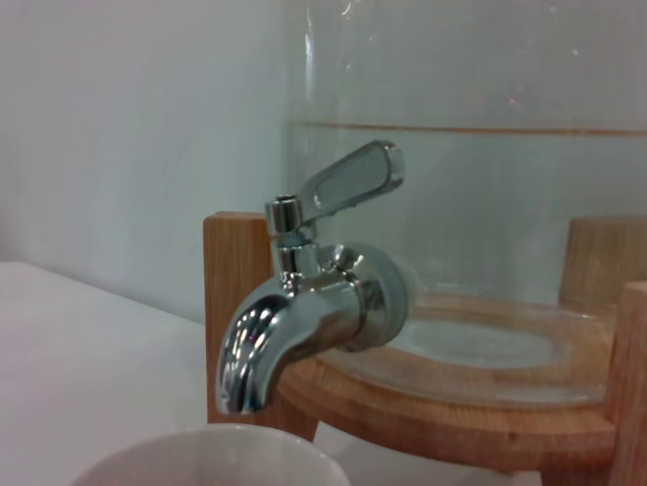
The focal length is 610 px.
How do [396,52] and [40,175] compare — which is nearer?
[396,52]

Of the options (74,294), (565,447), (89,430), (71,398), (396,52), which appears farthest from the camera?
(74,294)

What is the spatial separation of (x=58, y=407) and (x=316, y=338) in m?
0.301

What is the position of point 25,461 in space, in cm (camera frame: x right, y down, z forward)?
(-17.0, 12.0, 34.4)

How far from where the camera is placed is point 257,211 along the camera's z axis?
490mm

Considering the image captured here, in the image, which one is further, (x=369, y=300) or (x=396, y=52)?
(x=396, y=52)

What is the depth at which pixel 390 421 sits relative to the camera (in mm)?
185

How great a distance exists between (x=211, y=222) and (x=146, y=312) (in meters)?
0.366

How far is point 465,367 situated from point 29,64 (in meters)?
0.612

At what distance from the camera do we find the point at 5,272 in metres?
0.716

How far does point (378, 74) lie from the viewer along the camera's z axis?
305mm

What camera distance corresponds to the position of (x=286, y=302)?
6.67 inches

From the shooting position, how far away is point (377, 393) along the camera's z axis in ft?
0.634

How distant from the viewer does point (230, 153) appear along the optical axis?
48.9 cm

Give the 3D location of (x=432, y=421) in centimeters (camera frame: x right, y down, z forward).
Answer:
(3.0, 5.2, 18.1)

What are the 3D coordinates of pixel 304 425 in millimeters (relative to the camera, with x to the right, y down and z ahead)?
(-11, 79, 272)

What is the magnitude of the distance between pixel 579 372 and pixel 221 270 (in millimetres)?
143

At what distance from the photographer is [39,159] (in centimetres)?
66.7

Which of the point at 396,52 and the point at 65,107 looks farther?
the point at 65,107

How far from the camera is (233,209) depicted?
50.5 centimetres

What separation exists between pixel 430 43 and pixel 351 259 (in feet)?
0.482

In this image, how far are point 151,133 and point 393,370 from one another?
41.5 centimetres

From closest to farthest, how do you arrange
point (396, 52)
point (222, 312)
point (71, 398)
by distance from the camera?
point (222, 312) < point (396, 52) < point (71, 398)
